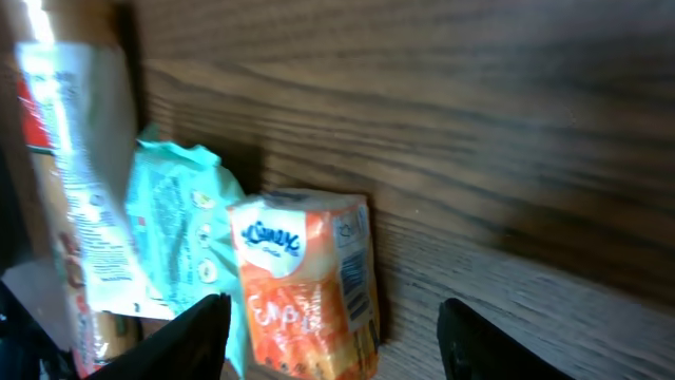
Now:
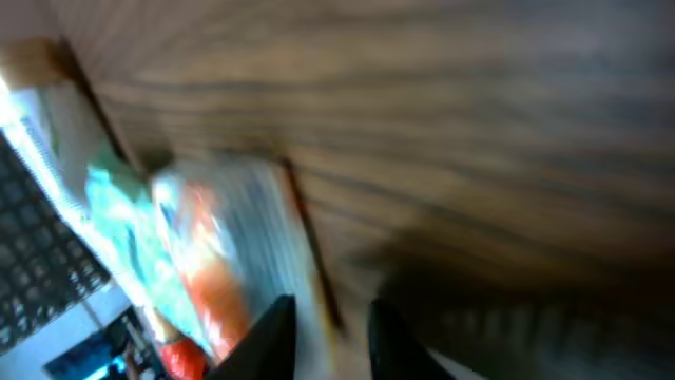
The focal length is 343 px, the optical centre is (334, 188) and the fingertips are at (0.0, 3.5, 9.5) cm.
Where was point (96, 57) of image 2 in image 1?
[186, 35]
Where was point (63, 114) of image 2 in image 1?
[109, 81]
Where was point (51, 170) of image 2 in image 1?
[75, 138]
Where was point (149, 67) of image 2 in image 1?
[279, 63]
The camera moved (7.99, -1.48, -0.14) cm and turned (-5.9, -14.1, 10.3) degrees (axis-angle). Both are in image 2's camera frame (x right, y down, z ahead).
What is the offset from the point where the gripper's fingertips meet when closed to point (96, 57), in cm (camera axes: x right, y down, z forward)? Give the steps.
Match in image 1: (186, 35)
Lens distortion: small
Without the rotation = (186, 35) rotated by (5.9, 14.1, -10.3) degrees = (247, 26)
Shift in x = 247 - 96 = 151 px
Pixels from centre = 247 - 334 = -87 px
Depth = (focal length · move right - pixels from centre · move ahead) / shift = (343 · 7.99 - (-87) · (-0.14)) / 151 = (2740.57 - 12.18) / 151 = 2728.39 / 151 = 18.1 cm
Right of the camera ≈ -12.7 cm
Down from the camera ≈ -7.0 cm
From the fingertips = (right, down, depth) - fingertips = (-12.7, -7.0, 18.1) - (0.0, 3.5, 9.5) = (-12.7, -10.5, 8.6) cm
Between the fingers? no
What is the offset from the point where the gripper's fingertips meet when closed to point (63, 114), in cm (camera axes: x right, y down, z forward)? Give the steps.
Match in image 1: (109, 81)
Lens distortion: small
Without the rotation = (109, 81) rotated by (5.9, 14.1, -10.3) degrees = (194, 88)
Shift in x = 194 - 63 = 131 px
Pixels from centre = 194 - 334 = -140 px
Depth = (focal length · move right - pixels from centre · move ahead) / shift = (343 · 7.99 - (-140) · (-0.14)) / 131 = (2740.57 - 19.6) / 131 = 2720.97 / 131 = 20.8 cm
Right of the camera ≈ -16.6 cm
Down from the camera ≈ -4.5 cm
From the fingertips = (right, down, depth) - fingertips = (-16.6, -4.5, 20.8) - (0.0, 3.5, 9.5) = (-16.6, -8.0, 11.3) cm
Between the fingers? no
